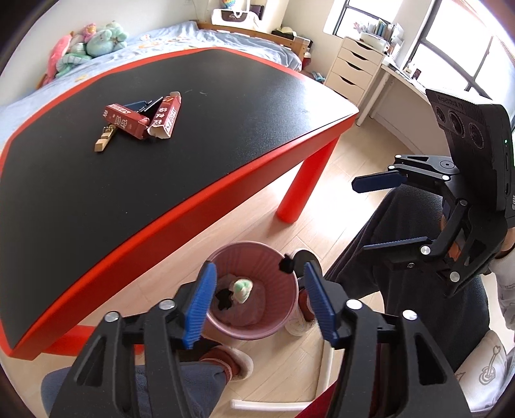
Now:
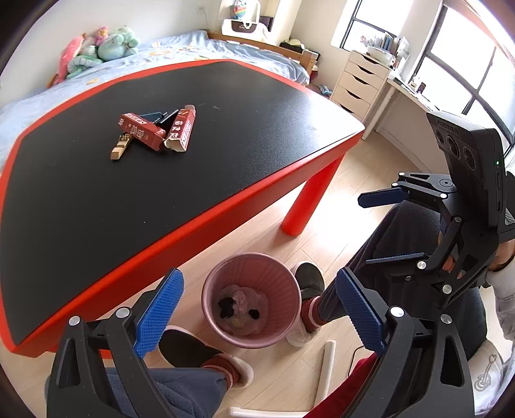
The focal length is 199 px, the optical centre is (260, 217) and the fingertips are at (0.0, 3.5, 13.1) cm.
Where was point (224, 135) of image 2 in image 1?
[211, 120]
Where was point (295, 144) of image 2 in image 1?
[285, 126]
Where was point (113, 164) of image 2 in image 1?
[97, 156]
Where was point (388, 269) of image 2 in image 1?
[388, 255]
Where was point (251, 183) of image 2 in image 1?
[238, 166]
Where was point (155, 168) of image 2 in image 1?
[140, 156]
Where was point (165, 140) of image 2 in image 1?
[149, 128]
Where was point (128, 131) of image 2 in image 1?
[112, 122]
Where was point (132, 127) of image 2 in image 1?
[116, 117]
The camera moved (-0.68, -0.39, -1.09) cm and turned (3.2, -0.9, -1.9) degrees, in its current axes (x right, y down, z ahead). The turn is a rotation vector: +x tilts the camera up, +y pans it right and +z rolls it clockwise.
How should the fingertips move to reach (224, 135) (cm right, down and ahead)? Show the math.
In image 1: (211, 120)
Lens distortion: too large to triangulate
Depth by eye ~ 22.7 cm
Right of the camera ~ -4.4 cm
Down from the camera ~ -10.1 cm
From the fingertips = (right, down, depth) - fingertips = (-4.4, -10.1, 22.7) - (0.0, 3.5, 13.1) = (-4.4, -13.6, 9.6) cm
Would the fingertips close on that exact spot? no
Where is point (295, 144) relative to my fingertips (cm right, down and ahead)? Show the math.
In image 1: (285, 126)
Lens distortion: small
Corrected for the turn = (285, 126) rotated by (-3.2, 0.9, 1.9) degrees = (290, 140)
Disparity in x = 290 - 295 = -5 px, too small to triangulate
Depth by eye ~ 24.7 cm
Right of the camera ~ 4.6 cm
Down from the camera ~ -9.6 cm
From the fingertips = (right, down, depth) - fingertips = (4.6, -9.6, 24.7) - (0.0, 3.5, 13.1) = (4.6, -13.1, 11.6) cm
Would the fingertips close on that exact spot? no
